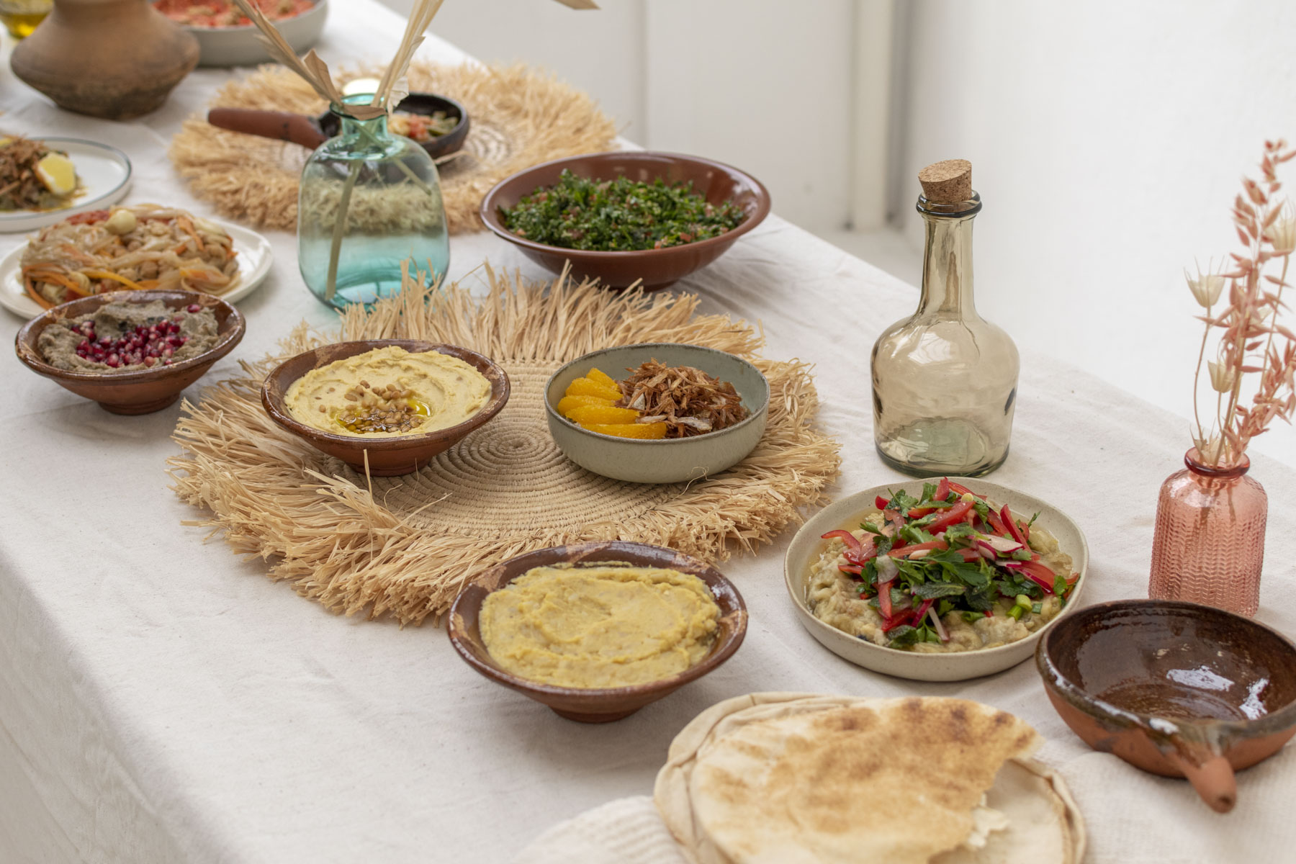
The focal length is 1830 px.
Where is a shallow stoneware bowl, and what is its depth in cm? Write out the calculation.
Pixel: (902, 658)
Edge pixels: (788, 593), (1083, 575)
Apparent size = √((1083 − 788)² + (593 − 575)²) = 296 px
Real size ≈ 17.9 cm
Distance = focal length × real size ÷ apparent size = 1830 × 17.9 ÷ 296 = 110.7 cm
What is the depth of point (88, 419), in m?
1.38
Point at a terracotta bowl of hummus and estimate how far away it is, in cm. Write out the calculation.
Pixel: (577, 664)
Edge pixels: (447, 628), (745, 621)
Apparent size = √((745 − 447)² + (628 − 621)²) = 298 px
Real size ≈ 16.8 cm
Distance = focal length × real size ÷ apparent size = 1830 × 16.8 ÷ 298 = 103.2 cm
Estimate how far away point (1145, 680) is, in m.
1.01
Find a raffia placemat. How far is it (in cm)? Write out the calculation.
Pixel: (490, 464)
Edge pixels: (179, 489), (811, 417)
Apparent size = √((811 − 179)² + (489 − 417)²) = 636 px
Real size ≈ 42.8 cm
Distance = focal length × real size ÷ apparent size = 1830 × 42.8 ÷ 636 = 123.2 cm
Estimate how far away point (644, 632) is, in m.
1.03
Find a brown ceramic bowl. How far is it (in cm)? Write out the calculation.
Pixel: (605, 696)
Edge pixels: (450, 636), (745, 621)
Apparent size = √((745 − 450)² + (636 − 621)²) = 295 px
Real size ≈ 16.6 cm
Distance = focal length × real size ÷ apparent size = 1830 × 16.6 ÷ 295 = 103.0 cm
